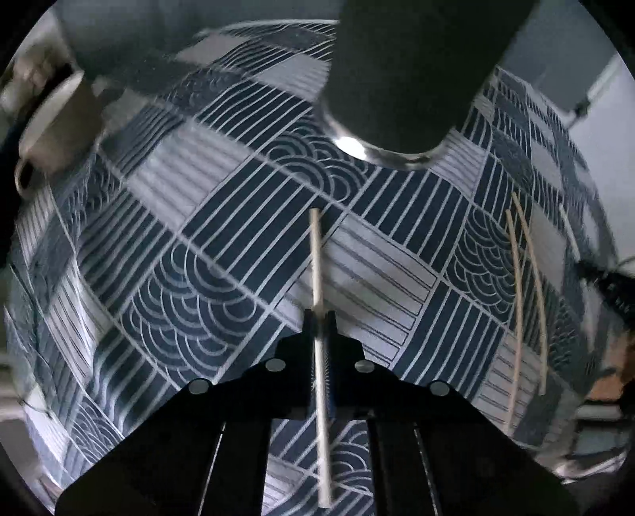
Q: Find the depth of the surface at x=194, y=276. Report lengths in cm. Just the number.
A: 12.9
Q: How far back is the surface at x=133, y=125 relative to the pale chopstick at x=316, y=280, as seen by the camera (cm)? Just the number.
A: 2.3
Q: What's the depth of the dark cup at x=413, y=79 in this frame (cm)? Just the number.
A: 9.6
